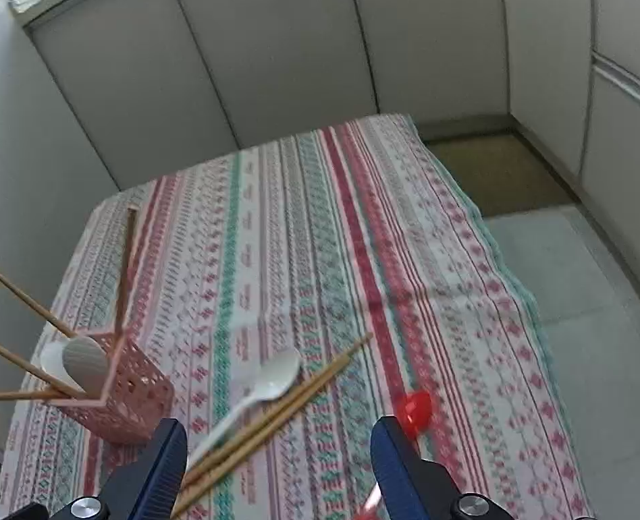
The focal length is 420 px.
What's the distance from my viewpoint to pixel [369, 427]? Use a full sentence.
Along the camera's viewing axis, pixel [369, 427] is 32.7 cm out.
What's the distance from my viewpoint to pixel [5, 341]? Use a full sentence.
Along the camera's viewing axis, pixel [5, 341] is 60.2 cm out.
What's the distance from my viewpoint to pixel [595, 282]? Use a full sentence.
Along the camera's viewing axis, pixel [595, 282] is 75.1 cm out.
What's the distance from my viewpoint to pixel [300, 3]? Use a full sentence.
Along the camera's viewing axis, pixel [300, 3] is 89.1 cm out.
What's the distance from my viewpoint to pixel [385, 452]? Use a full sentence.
Along the camera's viewing axis, pixel [385, 452] is 10.1 cm out.
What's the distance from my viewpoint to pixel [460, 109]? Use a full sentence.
Along the camera's viewing axis, pixel [460, 109] is 113.2 cm out.
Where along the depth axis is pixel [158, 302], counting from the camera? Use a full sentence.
The scene depth at pixel [158, 302] is 49.5 cm.
